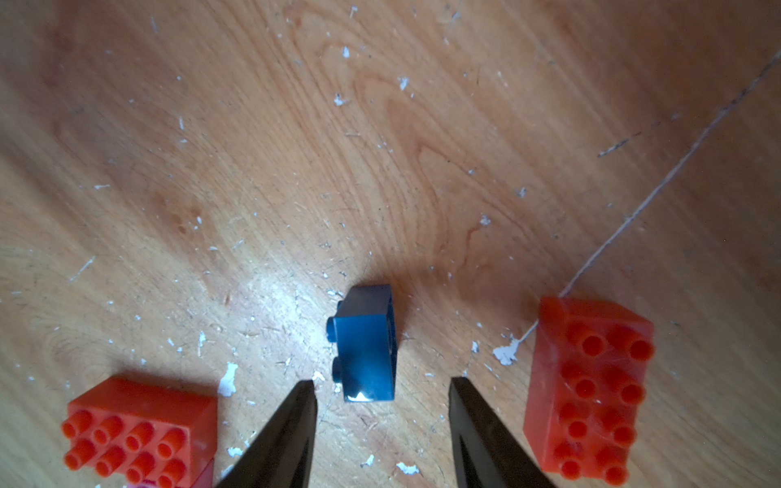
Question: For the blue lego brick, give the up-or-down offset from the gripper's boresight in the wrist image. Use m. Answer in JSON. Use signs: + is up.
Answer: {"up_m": 0.018}

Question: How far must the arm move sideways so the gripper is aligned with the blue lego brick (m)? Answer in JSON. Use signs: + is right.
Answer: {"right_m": -0.008}

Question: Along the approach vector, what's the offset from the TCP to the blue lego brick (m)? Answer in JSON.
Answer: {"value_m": 0.011}

